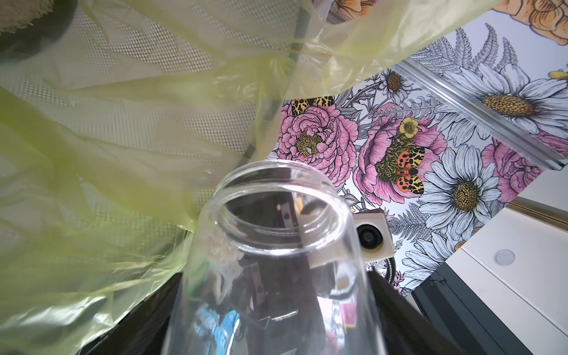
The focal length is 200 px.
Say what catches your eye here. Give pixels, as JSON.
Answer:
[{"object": "open jar", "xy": [270, 291]}]

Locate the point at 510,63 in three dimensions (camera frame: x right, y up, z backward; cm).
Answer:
(51.0, 22.1, -43.5)

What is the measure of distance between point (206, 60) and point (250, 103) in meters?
0.052

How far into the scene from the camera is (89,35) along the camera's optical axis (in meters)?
0.211

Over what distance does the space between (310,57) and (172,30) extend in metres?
0.130

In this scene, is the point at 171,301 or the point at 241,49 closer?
the point at 171,301

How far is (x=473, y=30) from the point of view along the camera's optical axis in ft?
1.374

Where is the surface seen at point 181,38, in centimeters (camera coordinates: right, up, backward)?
(-8.8, 11.4, -18.2)

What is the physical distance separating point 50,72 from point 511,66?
0.793 meters

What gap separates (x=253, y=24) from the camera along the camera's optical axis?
0.151 meters

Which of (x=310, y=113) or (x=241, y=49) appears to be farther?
(x=310, y=113)

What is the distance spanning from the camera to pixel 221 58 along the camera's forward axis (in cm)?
17.3

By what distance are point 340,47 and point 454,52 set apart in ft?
1.878

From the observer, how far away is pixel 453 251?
2.364 ft

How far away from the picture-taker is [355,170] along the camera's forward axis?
754 millimetres

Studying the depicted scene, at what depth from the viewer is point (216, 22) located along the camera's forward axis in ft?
0.530

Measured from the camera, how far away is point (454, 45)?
1.584 feet

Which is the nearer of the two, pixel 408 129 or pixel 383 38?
pixel 383 38
